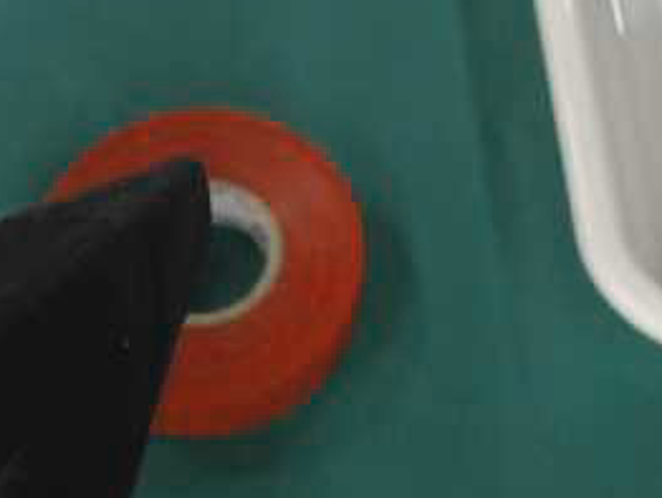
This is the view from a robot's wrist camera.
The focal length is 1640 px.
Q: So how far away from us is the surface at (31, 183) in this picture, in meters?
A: About 0.405 meters.
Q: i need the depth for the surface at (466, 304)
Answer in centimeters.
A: 39.0 centimeters from the camera.
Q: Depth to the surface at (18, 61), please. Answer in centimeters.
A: The surface at (18, 61) sits about 42.0 centimeters away.
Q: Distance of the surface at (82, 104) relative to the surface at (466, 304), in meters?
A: Just about 0.109 meters.
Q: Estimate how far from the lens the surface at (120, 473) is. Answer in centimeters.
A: About 13.6 centimeters from the camera.
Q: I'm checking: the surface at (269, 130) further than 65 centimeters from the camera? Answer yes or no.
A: no
